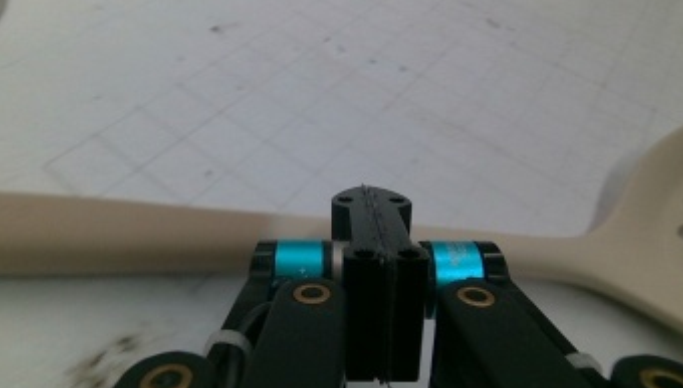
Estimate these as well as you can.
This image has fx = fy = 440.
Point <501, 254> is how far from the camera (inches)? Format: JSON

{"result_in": 3.1}

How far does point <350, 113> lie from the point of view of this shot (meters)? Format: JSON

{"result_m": 0.180}

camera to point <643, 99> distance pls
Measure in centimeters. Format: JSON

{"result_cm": 21.6}

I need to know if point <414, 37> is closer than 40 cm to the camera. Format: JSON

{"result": true}

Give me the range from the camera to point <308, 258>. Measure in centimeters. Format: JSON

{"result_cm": 7.7}

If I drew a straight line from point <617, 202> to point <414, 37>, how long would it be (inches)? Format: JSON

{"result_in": 4.7}

